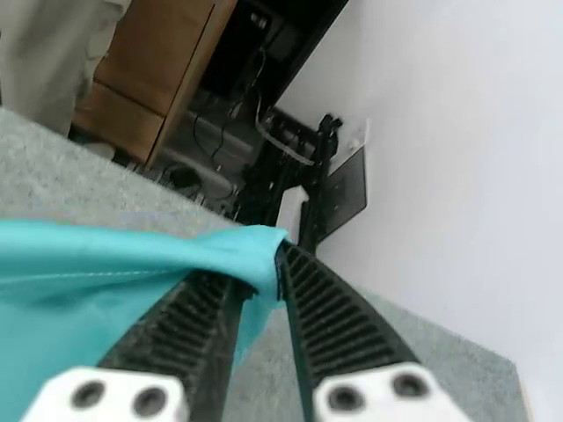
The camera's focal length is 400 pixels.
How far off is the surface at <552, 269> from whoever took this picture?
54.5 centimeters
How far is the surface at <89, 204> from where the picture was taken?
35.4 centimeters
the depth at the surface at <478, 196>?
71.7 centimeters
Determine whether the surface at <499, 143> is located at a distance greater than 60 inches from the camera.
no
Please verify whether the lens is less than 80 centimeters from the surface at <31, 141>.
yes
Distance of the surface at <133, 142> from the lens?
115.4 centimeters
